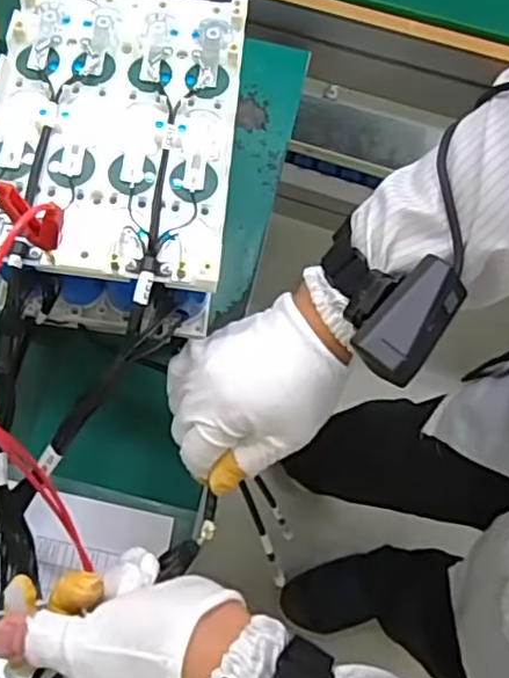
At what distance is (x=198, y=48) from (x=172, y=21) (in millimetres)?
33

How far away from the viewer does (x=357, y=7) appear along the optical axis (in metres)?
0.635

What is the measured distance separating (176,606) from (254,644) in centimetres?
4.3

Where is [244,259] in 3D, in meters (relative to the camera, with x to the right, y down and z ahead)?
(-0.010, -0.074, 0.589)

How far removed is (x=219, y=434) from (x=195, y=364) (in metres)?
0.050

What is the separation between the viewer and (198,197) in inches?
17.17

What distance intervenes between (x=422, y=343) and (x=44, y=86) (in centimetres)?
30.5

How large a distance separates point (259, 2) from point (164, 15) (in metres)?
0.207

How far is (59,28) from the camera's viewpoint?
0.454 m

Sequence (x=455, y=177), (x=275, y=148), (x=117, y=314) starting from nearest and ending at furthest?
(x=455, y=177), (x=117, y=314), (x=275, y=148)

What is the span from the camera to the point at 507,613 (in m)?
0.548

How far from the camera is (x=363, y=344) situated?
1.244 ft

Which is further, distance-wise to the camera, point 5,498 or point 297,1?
point 297,1

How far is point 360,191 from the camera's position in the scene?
1.007 meters

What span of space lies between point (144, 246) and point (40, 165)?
0.311 feet

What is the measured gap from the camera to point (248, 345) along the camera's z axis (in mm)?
426

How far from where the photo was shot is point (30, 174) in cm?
42.3

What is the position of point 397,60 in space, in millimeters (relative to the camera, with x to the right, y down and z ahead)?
(152, -297, 684)

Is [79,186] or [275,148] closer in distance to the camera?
[79,186]

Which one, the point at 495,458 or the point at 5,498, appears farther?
the point at 495,458

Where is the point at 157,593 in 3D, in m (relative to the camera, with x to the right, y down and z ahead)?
(-0.055, 0.131, 0.386)

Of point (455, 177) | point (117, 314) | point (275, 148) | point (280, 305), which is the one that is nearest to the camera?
point (455, 177)

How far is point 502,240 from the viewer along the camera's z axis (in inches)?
15.01
